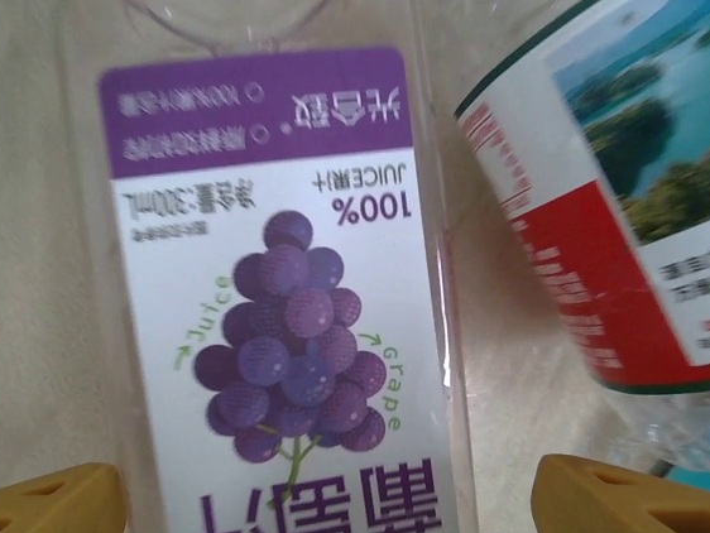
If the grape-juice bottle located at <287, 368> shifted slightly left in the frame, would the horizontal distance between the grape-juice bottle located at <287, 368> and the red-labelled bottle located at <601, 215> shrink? No
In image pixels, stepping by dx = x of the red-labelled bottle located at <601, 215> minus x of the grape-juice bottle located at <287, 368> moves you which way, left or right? Right
